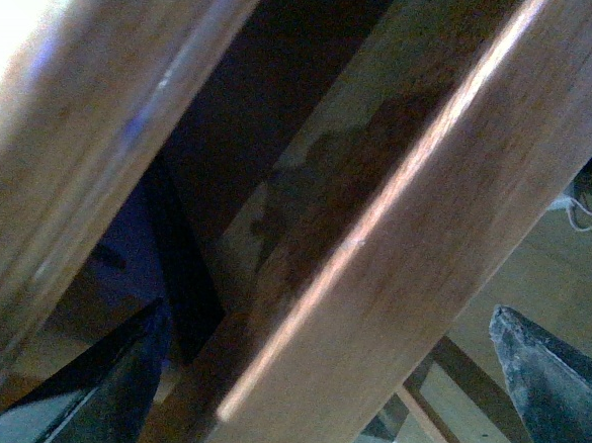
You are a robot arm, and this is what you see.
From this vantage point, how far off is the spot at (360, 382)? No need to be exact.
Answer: 10 cm
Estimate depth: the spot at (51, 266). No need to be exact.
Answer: 6 cm
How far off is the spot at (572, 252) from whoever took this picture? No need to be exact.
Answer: 69 cm
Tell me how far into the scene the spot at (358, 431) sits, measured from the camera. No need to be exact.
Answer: 11 cm
